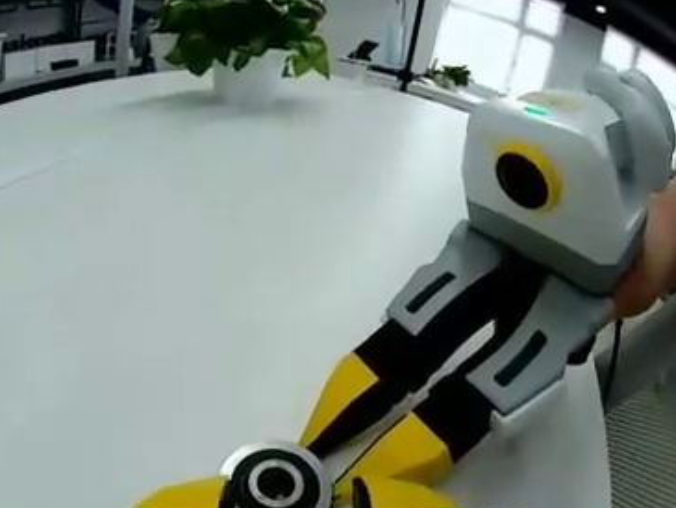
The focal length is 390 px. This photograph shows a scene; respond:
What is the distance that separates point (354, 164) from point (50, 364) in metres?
0.42

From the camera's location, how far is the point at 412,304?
0.16 m

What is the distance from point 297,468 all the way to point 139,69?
104.54 inches

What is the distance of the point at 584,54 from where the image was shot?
3.94 metres

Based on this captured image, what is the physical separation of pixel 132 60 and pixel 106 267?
249.7cm

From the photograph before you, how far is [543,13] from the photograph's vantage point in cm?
392.4

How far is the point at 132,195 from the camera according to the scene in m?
0.32

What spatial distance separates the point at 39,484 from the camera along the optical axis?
0.10 metres

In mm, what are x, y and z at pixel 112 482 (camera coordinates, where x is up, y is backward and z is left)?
(-86, -114, 87)

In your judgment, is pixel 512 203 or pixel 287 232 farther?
pixel 287 232

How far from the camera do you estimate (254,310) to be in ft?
0.73

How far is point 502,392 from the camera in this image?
0.12 metres

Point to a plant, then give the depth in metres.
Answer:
(243, 25), 0.613 metres

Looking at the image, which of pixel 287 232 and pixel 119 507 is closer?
pixel 119 507

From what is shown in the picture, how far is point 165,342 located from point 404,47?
2.12 metres

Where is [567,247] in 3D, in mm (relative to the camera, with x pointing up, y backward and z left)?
(4, -118, -79)

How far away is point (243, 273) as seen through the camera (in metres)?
0.25

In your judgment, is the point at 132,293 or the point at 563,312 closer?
the point at 563,312
